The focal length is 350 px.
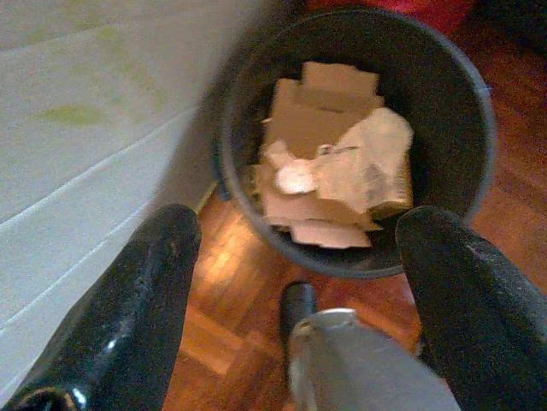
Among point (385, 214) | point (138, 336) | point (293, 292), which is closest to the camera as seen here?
point (138, 336)

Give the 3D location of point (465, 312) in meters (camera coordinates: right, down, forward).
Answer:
(0.039, 0.022, 0.070)

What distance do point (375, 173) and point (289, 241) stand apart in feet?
0.605

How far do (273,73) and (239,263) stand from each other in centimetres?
34.1

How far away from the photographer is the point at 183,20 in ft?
0.968

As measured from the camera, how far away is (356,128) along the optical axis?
49.7 cm

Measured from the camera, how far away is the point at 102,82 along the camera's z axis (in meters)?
0.248

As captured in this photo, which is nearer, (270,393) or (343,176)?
(343,176)

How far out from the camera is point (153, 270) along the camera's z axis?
69 mm

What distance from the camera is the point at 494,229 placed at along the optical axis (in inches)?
25.46

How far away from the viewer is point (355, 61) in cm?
46.3

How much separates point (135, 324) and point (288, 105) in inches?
17.89

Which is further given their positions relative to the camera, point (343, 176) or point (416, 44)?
point (343, 176)

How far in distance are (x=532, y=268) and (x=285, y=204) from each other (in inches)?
20.03

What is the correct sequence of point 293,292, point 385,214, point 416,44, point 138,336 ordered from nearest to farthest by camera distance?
point 138,336
point 416,44
point 385,214
point 293,292

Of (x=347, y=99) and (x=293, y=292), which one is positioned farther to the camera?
(x=293, y=292)

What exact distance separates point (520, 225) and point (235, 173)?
22.62 inches

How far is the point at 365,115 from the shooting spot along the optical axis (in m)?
0.495

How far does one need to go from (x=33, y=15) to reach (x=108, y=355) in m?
0.198

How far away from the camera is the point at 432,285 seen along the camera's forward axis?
0.274 ft

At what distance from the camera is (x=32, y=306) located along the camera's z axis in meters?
0.323

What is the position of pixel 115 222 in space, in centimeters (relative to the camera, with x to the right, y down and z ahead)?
(-17.3, 1.9, 38.2)

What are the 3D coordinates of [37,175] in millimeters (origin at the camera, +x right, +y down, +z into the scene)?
(-163, -20, 239)
